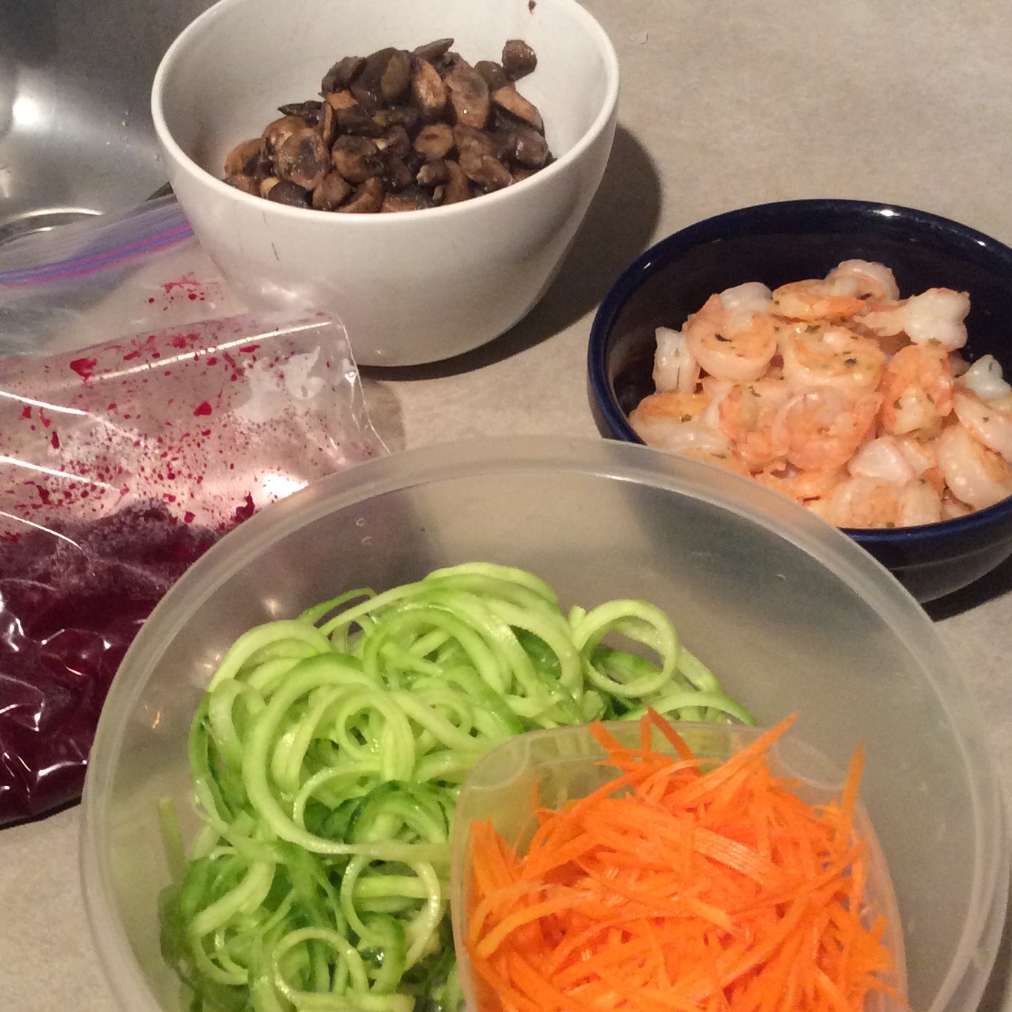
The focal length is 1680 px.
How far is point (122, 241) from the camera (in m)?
0.63
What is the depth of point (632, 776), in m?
0.45
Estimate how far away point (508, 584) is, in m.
0.49
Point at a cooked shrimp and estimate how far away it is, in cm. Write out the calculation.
Location: (879, 503)
Edge pixels: (813, 506), (941, 503)
Apparent size = sqrt((941 - 813)^2 + (506 - 503)^2) = 128 px
True size: about 3.8 cm
Distance = focal length * true size / apparent size = 1680 * 3.8 / 128 = 49.9 cm
